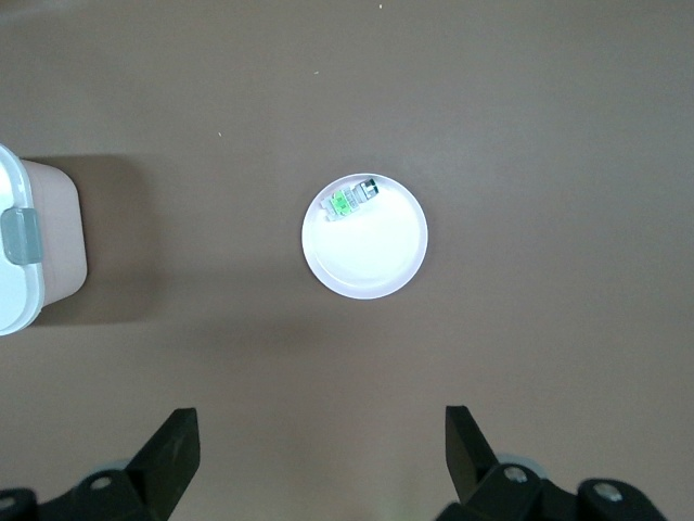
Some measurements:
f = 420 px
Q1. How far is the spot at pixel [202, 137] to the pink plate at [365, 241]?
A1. I'd say 0.288 metres.

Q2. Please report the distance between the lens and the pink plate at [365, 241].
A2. Approximately 0.633 metres.

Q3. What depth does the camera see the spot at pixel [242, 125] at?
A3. I'd estimate 0.616 metres.

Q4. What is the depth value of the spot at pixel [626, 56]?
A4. It's roughly 0.595 metres from the lens.

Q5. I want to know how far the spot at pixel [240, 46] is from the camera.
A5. Close to 0.602 metres.

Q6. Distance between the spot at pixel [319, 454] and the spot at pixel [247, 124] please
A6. Just about 0.529 metres.

